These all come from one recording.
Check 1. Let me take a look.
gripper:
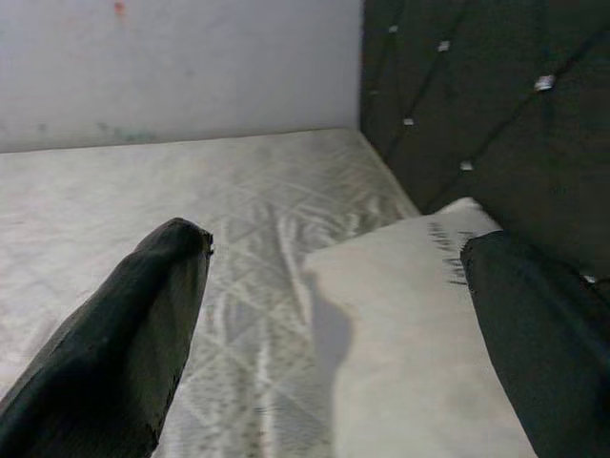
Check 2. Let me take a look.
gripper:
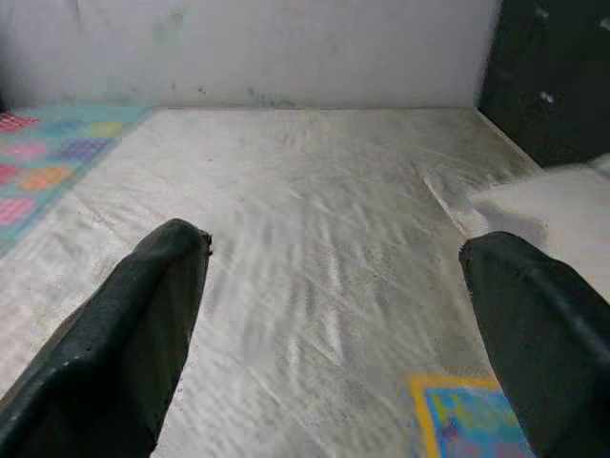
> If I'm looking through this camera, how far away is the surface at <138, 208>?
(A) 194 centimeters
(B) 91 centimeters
(B)
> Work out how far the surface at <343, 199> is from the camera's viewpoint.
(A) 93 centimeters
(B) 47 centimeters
(A)
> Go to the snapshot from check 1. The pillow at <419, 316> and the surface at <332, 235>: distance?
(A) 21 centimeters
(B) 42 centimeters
(B)
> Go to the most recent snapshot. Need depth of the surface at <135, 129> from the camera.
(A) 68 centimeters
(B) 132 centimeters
(B)
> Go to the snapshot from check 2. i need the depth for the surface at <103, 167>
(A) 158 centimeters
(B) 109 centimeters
(B)
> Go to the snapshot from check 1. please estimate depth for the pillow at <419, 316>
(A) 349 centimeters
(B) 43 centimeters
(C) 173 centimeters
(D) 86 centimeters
(B)
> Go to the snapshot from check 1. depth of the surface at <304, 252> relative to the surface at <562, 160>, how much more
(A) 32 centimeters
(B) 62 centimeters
(A)
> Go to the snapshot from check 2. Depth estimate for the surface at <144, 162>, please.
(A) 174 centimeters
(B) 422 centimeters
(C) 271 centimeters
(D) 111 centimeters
(D)
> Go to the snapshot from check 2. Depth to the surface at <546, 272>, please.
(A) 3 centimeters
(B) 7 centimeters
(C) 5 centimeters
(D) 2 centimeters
(B)
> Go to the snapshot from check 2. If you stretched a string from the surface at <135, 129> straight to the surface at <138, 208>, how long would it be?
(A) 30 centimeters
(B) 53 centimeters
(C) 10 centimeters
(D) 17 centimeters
(B)
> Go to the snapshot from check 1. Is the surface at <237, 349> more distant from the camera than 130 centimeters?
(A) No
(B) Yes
(A)
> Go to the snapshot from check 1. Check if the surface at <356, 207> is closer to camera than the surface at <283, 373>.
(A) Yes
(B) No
(B)
